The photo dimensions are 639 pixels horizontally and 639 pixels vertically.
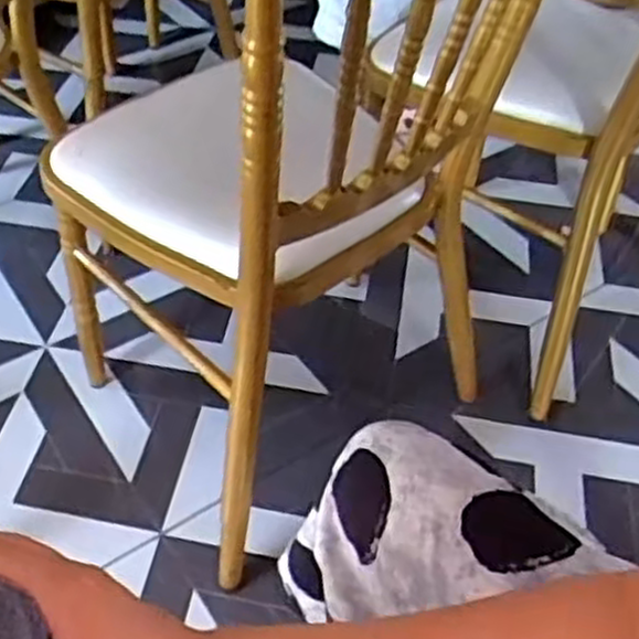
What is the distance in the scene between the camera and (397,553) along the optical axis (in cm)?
59.7

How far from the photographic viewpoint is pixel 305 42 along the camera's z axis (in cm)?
199.9

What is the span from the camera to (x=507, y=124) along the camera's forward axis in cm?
107.0

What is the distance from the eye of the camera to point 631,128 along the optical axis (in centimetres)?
105.2

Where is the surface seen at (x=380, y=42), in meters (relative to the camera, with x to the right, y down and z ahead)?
(0.090, -0.411, 1.224)

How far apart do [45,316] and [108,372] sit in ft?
0.911

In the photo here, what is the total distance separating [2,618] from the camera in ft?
1.090

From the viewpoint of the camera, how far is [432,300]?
1.424 m

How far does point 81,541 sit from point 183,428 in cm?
21.7

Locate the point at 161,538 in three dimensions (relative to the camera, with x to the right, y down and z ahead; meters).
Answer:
(-0.211, 0.290, 1.129)

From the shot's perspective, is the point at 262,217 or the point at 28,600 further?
the point at 262,217

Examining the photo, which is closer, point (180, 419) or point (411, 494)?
point (411, 494)

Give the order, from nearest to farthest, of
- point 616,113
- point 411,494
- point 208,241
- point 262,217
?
point 411,494 → point 262,217 → point 208,241 → point 616,113

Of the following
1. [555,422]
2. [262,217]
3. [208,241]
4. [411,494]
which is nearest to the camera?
[411,494]

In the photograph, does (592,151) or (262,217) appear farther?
(592,151)

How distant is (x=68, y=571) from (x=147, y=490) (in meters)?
0.822

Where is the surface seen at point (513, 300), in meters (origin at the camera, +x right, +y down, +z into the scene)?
(0.332, -0.034, 1.468)

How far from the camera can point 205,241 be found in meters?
0.910

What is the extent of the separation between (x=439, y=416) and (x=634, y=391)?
1.037ft

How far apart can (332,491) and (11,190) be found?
45.42 inches

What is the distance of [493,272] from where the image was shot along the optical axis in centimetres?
148.8

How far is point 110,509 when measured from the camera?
1158 millimetres

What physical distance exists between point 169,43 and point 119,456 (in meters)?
1.158
